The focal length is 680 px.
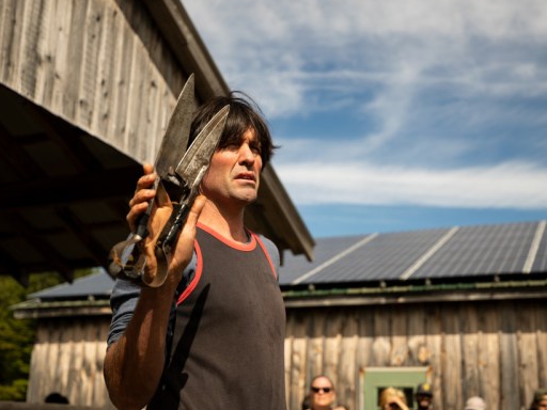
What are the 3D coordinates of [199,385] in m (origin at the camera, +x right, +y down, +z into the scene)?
(-0.21, 0.51, 1.90)

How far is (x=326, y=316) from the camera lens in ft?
36.5

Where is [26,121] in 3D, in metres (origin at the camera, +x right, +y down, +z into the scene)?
(-2.59, -0.88, 7.27)

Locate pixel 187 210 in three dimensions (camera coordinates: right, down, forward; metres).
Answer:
(-0.20, 0.01, 1.62)

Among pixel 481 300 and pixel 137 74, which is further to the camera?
pixel 481 300

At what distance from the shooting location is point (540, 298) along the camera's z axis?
9.84 metres

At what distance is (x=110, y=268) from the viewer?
149 cm

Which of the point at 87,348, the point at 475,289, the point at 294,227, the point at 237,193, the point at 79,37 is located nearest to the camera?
the point at 237,193

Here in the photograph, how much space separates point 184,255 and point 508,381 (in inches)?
363

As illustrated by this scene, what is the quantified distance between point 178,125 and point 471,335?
9.28 m

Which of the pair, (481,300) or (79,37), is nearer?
(79,37)

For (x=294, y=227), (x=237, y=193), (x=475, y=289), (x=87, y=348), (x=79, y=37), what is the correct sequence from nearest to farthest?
(x=237, y=193)
(x=79, y=37)
(x=294, y=227)
(x=475, y=289)
(x=87, y=348)

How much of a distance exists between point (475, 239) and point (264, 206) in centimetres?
689

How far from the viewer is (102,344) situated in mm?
12568

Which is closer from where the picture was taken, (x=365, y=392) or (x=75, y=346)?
(x=365, y=392)

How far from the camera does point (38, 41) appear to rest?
17.7ft

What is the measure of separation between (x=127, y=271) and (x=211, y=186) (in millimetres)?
753

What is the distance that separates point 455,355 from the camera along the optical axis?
1014 centimetres

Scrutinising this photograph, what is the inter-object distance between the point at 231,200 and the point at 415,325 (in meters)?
8.87

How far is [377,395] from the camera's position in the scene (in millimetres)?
10489

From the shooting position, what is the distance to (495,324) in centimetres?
1007

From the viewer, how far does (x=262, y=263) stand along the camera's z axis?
2.23 metres

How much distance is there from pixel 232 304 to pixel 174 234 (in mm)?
484
